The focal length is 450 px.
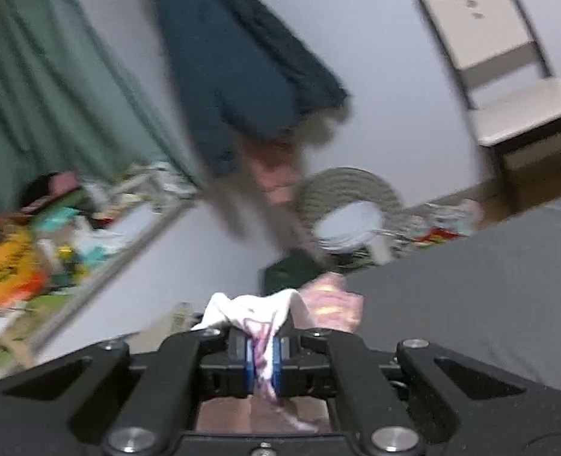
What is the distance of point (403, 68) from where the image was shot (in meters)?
1.590

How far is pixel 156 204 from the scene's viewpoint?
146.3 cm

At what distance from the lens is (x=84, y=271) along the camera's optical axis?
3.723 ft

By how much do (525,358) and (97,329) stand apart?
0.987m

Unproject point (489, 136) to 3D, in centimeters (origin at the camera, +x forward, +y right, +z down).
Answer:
(119.0, 62.0, -26.4)

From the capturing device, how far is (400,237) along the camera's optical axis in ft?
5.468

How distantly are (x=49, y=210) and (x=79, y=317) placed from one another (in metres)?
0.615

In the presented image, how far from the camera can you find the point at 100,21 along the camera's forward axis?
1393 millimetres

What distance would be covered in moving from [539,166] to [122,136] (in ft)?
5.315

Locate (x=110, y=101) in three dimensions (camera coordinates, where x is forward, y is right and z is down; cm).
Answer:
(142.0, -59.1, -43.5)

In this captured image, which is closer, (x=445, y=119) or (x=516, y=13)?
(x=516, y=13)

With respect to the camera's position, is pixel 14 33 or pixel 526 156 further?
pixel 526 156

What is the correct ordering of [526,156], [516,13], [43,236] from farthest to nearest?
[526,156] > [516,13] > [43,236]

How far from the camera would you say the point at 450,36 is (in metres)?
1.413

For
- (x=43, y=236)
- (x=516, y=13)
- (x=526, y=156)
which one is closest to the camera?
(x=43, y=236)

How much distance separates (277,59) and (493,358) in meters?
1.361

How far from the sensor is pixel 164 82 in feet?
5.407

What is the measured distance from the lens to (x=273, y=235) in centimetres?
200.4

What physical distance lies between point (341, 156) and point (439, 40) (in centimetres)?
64.0

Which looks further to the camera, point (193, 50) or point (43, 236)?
point (193, 50)

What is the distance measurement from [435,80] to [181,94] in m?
0.959

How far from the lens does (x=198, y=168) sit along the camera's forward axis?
1.656 m

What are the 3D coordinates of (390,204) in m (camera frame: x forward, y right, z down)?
(1.846, 0.468, -0.098)
